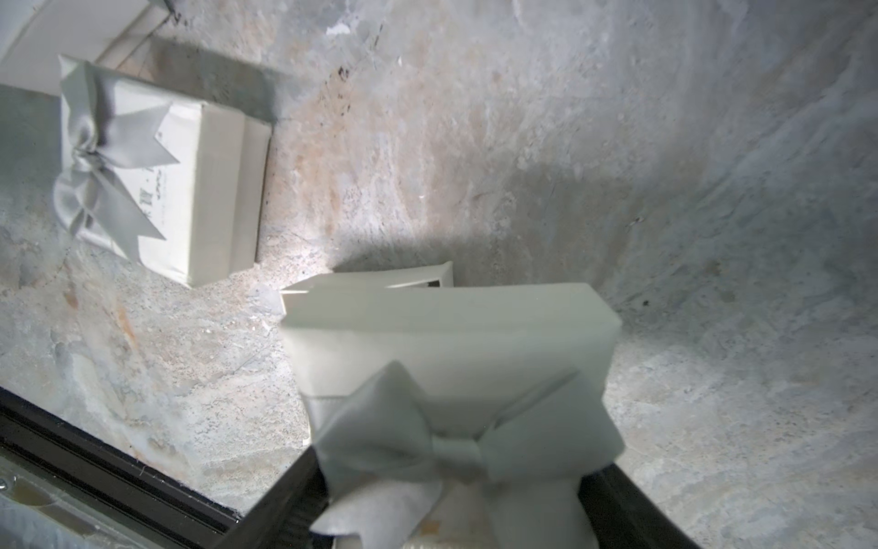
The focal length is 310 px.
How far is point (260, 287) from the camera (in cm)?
17.4
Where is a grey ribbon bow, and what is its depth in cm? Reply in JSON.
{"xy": [553, 437], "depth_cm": 6.4}
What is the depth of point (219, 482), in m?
0.208
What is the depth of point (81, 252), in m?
0.192
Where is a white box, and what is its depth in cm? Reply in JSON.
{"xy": [199, 197], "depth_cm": 12.9}
